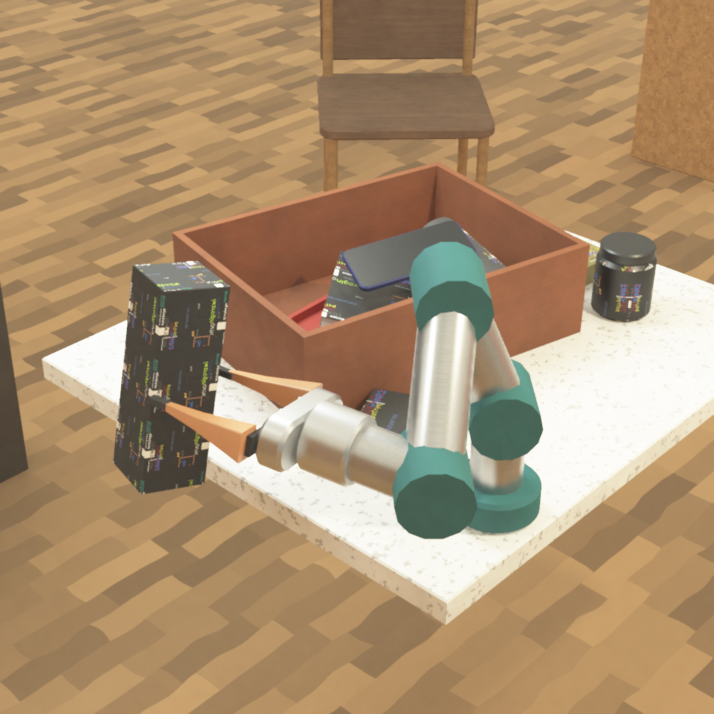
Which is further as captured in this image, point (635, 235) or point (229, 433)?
point (635, 235)

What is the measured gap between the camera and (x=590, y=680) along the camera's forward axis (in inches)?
90.37

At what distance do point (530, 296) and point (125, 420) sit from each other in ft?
1.743

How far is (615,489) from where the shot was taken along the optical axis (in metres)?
1.396

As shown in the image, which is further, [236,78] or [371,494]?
[236,78]

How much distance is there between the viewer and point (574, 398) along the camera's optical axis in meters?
1.501

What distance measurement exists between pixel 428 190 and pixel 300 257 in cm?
20.8

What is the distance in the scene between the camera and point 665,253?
3.713 metres

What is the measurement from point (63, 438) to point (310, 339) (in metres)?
1.658

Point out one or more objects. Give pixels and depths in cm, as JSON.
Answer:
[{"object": "jar", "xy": [624, 277], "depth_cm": 161.4}]

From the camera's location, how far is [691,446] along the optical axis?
114.32 inches

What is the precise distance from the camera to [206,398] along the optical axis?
123.9 cm

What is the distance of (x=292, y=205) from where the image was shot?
5.456 ft

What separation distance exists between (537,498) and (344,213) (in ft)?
1.862

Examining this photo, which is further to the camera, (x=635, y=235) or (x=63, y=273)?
(x=63, y=273)

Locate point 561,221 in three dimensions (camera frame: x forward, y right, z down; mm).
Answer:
(3885, 602, -398)

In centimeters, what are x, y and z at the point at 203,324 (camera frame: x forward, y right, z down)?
(120.1, -14.0, -3.0)

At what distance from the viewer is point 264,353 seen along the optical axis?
4.819ft
